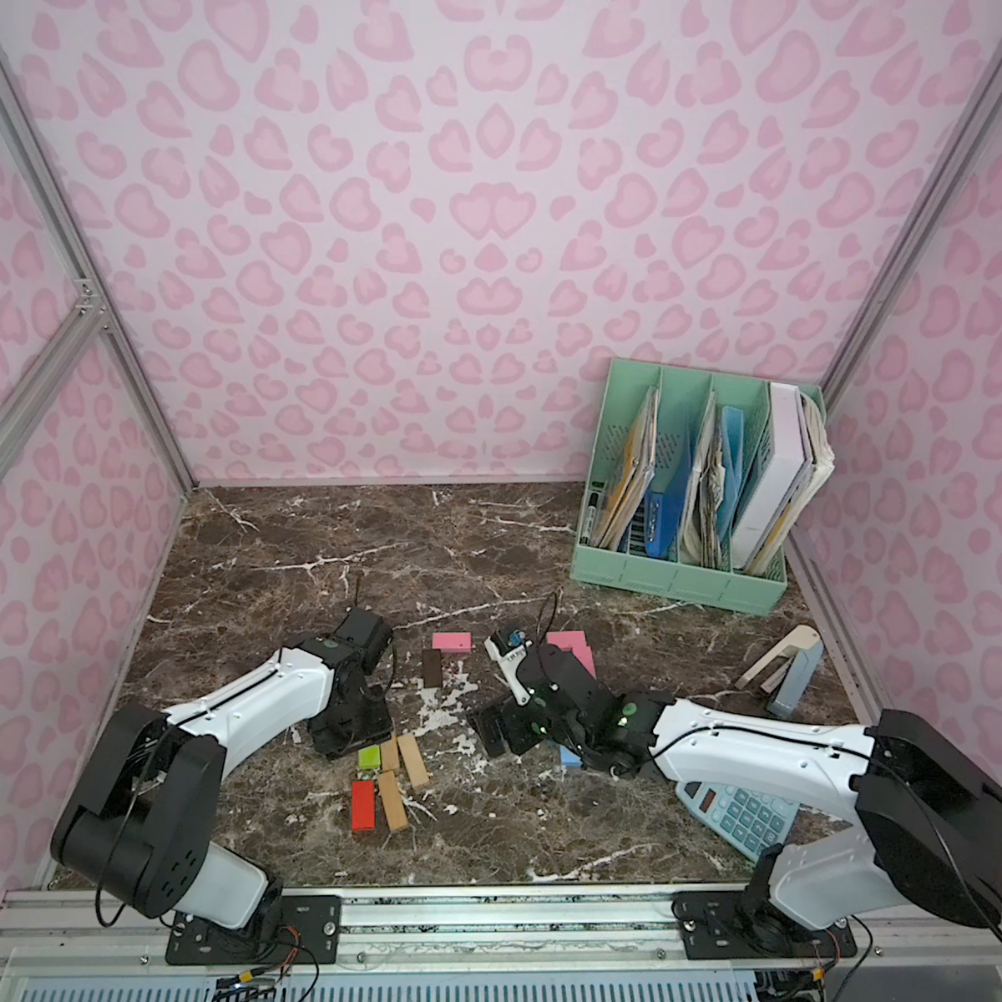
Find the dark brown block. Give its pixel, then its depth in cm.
(432, 659), 97.4 cm
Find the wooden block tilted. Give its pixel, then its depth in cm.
(415, 765), 87.2 cm
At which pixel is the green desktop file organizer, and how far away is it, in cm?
(692, 482), 93.3 cm
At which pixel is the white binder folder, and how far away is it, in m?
(785, 465), 0.898 m
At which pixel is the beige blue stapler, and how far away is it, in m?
(801, 647), 0.956 m
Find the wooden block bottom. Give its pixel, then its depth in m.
(392, 803), 0.840 m
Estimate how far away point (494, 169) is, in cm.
85.5
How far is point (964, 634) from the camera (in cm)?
85.2
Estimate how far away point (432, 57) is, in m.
0.765
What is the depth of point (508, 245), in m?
0.932
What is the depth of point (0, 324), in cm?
78.8
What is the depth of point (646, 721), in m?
0.608
